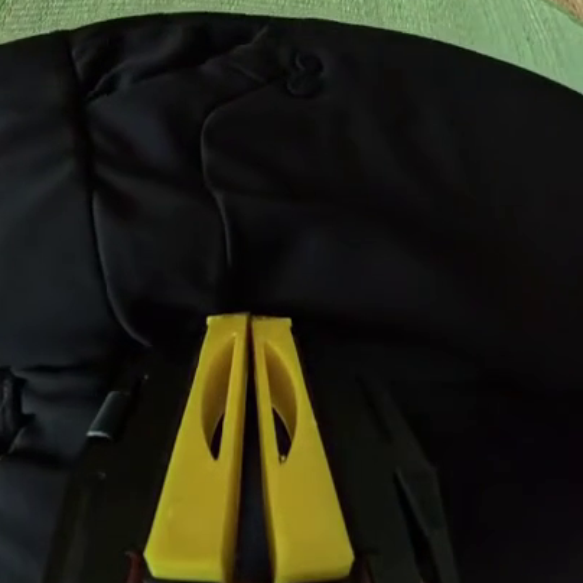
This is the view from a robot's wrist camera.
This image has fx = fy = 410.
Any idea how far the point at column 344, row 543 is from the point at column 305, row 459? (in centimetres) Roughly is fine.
2 centimeters.
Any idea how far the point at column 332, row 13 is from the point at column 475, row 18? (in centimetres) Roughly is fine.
14 centimeters.
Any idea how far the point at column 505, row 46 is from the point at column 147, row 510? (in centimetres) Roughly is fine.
41 centimeters.
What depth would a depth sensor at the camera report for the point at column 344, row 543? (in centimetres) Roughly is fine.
6 centimeters.
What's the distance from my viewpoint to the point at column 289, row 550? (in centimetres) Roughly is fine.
6 centimeters.
